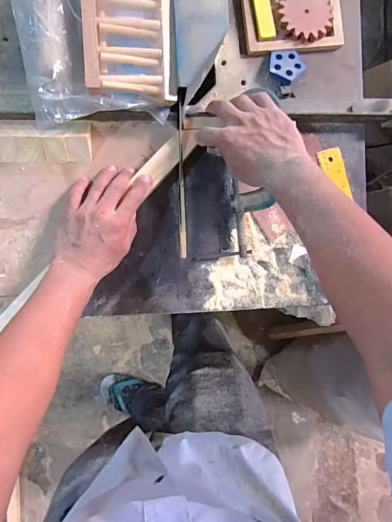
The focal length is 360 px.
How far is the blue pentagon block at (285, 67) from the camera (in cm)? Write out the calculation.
Edges: (268, 68), (306, 68)
Real span: about 5.9 cm
Span in the image = 306 - 268 = 38 px
Depth = focal length * real span / span in the image = 360 * 5.9 / 38 = 55.9 cm
